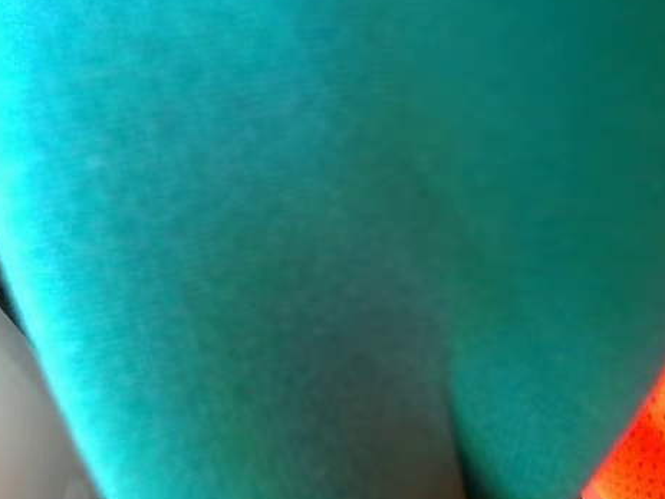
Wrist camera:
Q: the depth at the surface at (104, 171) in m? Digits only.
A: 0.050
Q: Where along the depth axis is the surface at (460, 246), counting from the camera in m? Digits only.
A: 0.055
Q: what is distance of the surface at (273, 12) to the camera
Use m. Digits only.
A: 0.050
